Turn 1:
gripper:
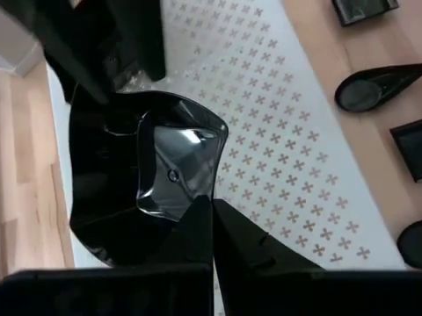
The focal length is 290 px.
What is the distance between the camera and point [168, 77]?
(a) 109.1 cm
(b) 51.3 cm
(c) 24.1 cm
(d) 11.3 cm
c
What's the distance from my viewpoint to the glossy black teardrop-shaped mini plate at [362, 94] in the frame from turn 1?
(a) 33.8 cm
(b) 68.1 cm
a
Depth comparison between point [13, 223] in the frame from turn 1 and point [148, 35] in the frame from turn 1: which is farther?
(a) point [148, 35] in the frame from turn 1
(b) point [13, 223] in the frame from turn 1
b
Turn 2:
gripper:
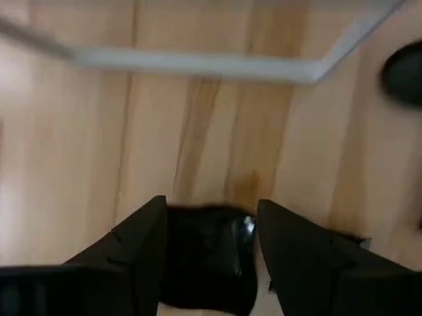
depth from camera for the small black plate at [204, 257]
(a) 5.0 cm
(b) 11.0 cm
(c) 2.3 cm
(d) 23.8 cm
d
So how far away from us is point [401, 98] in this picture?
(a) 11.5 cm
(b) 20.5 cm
b
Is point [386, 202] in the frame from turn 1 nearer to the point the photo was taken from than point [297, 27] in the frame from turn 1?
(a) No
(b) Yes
b
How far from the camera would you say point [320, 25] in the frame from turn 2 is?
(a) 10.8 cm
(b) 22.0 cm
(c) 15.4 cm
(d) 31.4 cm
b
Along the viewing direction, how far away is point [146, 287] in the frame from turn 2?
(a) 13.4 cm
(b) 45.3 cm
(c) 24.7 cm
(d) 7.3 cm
d
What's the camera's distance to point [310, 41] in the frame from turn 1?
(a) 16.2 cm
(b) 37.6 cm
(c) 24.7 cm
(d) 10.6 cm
b
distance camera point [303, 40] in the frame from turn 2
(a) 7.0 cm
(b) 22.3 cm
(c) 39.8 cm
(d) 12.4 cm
b
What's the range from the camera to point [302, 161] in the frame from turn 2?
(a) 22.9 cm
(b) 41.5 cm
a
